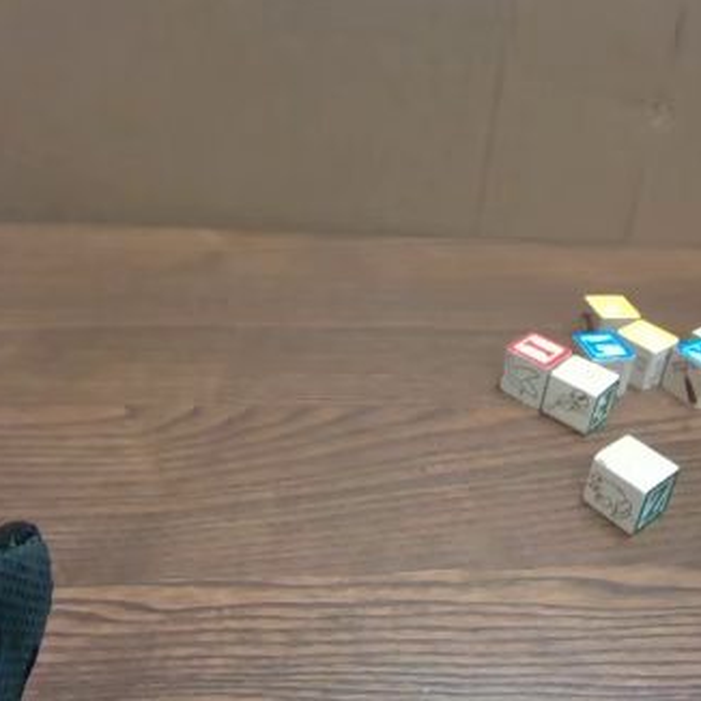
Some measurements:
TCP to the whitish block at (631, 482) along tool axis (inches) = 7.4
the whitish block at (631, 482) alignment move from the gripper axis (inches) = 4.2 to the right, 5.6 down
